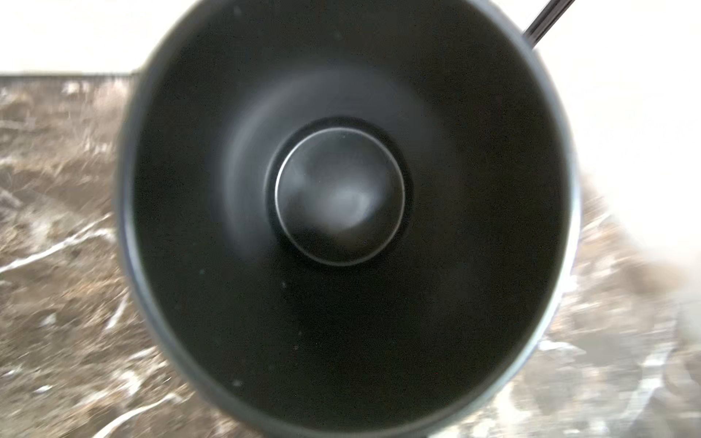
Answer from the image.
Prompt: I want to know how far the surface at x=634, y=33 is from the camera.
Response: roughly 44.7 cm

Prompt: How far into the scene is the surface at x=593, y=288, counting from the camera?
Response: roughly 38.2 cm

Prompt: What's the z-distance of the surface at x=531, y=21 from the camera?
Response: roughly 55.8 cm

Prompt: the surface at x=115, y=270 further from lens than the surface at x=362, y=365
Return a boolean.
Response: true

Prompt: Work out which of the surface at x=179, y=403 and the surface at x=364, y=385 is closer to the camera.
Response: the surface at x=364, y=385

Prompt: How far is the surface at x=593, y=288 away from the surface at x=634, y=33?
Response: roughly 44.7 cm

